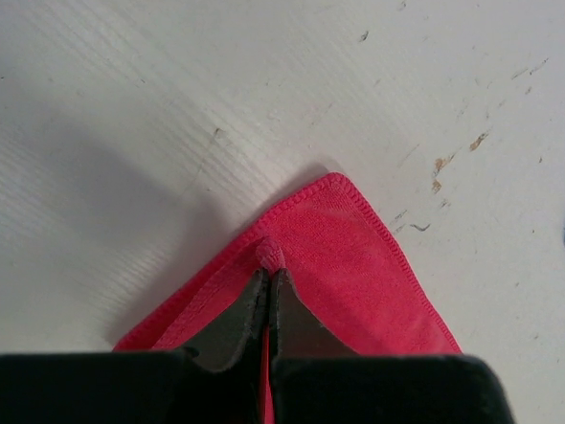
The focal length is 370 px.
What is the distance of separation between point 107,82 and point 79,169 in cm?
3.8

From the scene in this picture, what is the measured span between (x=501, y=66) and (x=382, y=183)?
108 millimetres

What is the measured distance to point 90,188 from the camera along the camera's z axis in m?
0.16

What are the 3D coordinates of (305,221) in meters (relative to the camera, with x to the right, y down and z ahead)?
(0.013, 0.005, 0.199)

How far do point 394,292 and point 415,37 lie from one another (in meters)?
0.15

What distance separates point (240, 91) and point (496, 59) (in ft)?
0.54

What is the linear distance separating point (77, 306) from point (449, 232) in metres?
0.22

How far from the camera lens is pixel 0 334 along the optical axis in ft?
0.54

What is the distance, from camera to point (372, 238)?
0.22 m

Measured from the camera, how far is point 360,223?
211 millimetres

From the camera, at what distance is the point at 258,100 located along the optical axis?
0.18 m

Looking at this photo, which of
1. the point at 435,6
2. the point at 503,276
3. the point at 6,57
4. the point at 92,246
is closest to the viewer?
the point at 6,57

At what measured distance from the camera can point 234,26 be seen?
16.4cm

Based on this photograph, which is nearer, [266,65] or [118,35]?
[118,35]

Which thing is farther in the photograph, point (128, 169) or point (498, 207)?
point (498, 207)

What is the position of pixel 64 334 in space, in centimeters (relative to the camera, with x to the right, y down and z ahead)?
(-10.0, 5.6, 17.4)

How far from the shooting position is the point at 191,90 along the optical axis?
0.541ft

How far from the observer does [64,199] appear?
6.25 inches

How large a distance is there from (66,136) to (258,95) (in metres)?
0.08

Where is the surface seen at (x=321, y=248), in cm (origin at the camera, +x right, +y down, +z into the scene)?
(2.2, 2.0, 20.6)

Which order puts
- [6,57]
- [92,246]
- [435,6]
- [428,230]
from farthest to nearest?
[428,230]
[435,6]
[92,246]
[6,57]

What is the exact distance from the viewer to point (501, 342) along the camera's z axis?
1.012 ft
